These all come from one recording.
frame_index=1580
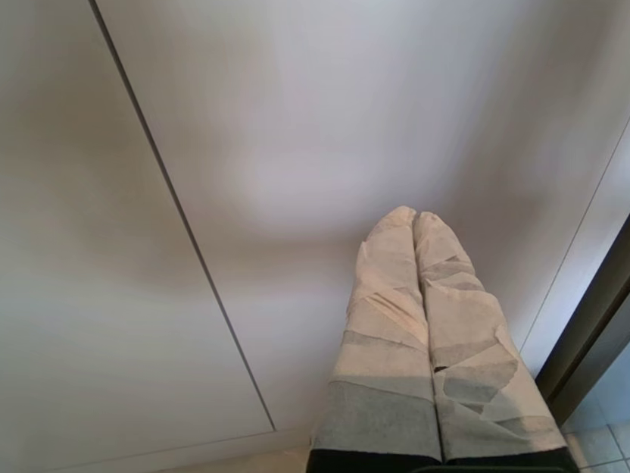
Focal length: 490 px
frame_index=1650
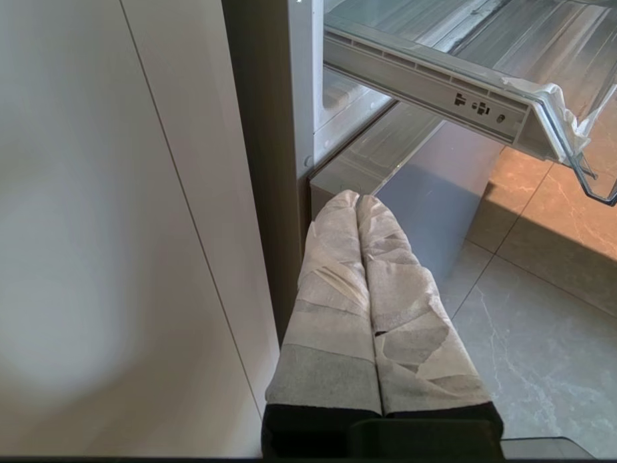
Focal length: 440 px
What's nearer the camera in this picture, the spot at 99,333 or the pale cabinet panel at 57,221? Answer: the pale cabinet panel at 57,221
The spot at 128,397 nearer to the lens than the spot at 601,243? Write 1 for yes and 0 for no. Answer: 1
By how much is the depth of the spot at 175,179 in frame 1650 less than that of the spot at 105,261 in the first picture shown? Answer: 20.7 centimetres
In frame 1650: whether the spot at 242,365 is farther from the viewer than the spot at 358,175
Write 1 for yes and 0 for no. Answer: 1
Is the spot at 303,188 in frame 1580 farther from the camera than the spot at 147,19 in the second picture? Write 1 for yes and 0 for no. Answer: 1
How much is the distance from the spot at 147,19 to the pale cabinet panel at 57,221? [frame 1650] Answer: around 11.1 centimetres
